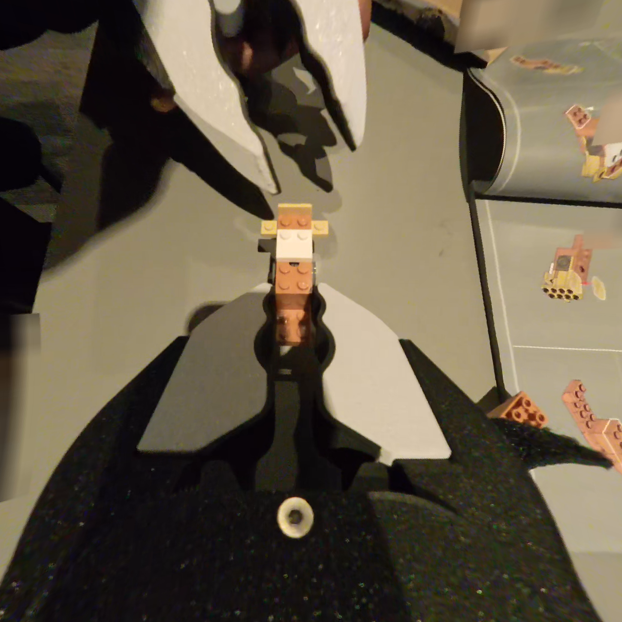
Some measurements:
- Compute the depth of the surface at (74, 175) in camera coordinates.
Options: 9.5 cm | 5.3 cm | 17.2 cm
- 17.2 cm
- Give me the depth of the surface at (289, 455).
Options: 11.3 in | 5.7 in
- 5.7 in
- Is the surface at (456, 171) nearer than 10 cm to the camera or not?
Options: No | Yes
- No
